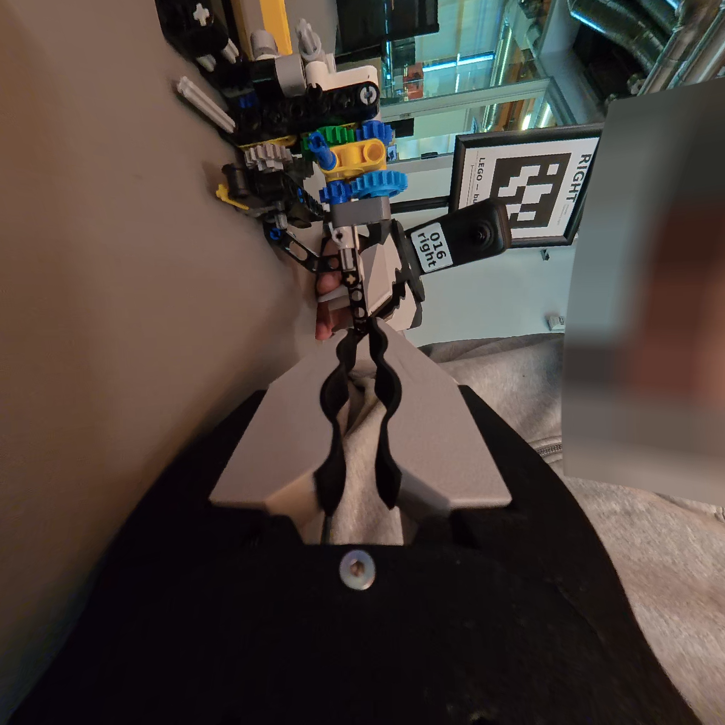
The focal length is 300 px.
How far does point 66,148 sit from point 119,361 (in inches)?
1.57

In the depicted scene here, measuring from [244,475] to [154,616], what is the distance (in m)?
0.03

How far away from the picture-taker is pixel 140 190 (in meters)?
0.07

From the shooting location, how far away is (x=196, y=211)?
0.09 metres

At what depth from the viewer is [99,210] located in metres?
0.06

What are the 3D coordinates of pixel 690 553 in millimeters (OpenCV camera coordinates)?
(238, 139, 221)

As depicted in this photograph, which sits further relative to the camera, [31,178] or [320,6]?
[320,6]

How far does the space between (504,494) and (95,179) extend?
0.11 m

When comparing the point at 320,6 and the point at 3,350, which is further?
the point at 320,6

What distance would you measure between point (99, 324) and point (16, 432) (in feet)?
0.07

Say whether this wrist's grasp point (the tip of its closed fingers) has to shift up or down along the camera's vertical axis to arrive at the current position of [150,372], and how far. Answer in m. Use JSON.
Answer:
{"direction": "down", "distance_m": 0.017}

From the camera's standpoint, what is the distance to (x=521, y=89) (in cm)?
308.2

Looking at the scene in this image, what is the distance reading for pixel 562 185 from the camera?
0.68m

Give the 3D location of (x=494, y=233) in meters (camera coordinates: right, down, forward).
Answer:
(0.108, -0.106, 0.250)

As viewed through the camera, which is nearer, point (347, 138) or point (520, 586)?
point (520, 586)

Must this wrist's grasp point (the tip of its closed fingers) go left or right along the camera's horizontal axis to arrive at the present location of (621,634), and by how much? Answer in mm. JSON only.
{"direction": "right", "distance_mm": 40}

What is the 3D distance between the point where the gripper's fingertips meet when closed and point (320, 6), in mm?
370

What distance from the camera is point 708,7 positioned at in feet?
5.40

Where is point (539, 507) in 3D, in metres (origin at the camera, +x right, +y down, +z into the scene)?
(0.037, 0.030, 0.064)

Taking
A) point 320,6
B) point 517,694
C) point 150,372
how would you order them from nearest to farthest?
point 517,694, point 150,372, point 320,6

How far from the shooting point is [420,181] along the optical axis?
2.74 meters

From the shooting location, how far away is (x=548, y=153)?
63.7 cm

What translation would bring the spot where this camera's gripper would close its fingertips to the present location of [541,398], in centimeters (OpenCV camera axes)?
(18.3, 5.1, 16.0)

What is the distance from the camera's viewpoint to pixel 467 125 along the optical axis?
3766mm

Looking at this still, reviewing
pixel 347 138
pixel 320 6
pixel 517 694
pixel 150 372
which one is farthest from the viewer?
pixel 320 6

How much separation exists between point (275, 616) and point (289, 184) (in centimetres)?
12.5

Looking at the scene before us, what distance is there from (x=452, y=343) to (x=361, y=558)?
39.7 cm
